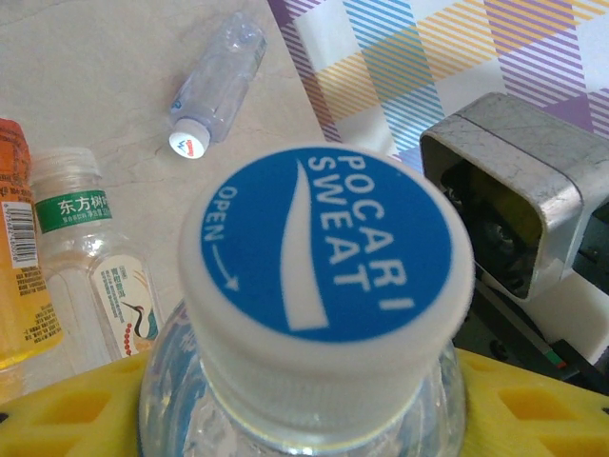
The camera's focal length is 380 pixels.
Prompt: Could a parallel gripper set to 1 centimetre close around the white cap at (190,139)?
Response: no

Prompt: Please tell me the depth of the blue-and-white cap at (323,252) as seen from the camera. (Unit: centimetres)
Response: 5.4 centimetres

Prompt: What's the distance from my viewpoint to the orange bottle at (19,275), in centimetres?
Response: 18.2 centimetres

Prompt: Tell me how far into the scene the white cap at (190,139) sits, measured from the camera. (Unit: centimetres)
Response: 31.9 centimetres

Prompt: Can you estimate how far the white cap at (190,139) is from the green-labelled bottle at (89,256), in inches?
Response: 5.6 inches

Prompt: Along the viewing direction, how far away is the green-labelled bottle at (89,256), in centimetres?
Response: 21.6 centimetres

